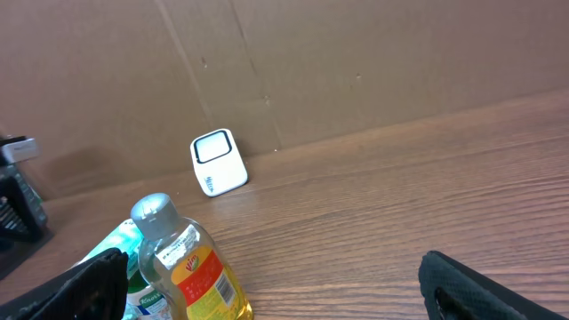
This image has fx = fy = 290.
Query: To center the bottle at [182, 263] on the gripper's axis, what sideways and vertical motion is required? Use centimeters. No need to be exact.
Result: 8 left, then 10 down
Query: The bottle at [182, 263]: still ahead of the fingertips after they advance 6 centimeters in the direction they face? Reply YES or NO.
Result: YES
